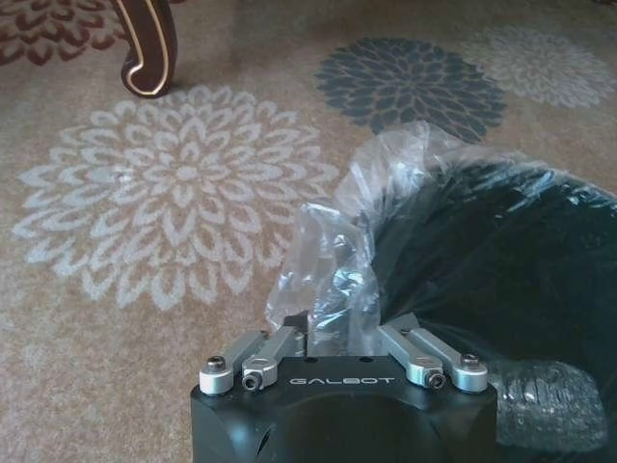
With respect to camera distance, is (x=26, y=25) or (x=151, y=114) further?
(x=26, y=25)

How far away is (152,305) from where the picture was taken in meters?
0.446

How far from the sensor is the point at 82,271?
463 millimetres

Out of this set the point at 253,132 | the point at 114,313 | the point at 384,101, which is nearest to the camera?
the point at 114,313

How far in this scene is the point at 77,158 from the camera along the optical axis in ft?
1.878

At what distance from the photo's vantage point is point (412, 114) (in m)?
0.706

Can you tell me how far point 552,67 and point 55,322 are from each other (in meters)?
1.048

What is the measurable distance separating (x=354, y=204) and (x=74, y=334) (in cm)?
38.5

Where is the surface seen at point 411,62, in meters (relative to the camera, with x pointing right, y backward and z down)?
(0.216, -0.813, -0.374)

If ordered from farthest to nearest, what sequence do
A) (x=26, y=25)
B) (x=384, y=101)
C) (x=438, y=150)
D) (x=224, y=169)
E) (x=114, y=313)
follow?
(x=26, y=25) > (x=384, y=101) > (x=224, y=169) > (x=114, y=313) > (x=438, y=150)

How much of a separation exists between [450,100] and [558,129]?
207 millimetres

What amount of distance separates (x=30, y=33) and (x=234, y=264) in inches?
27.50

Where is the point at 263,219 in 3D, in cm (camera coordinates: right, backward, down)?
(-6.5, -53.4, -2.4)

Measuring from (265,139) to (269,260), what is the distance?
0.237 m

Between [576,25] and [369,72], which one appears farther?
[576,25]

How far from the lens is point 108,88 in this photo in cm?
67.7

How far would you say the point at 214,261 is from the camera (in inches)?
19.18

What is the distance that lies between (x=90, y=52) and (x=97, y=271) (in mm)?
516

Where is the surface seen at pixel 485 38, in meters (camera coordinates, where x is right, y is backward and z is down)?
(0.419, -0.904, -0.475)

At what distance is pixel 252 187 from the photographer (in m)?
0.566

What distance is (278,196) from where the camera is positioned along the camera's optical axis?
56.0cm

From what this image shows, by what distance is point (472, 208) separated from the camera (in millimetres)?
224
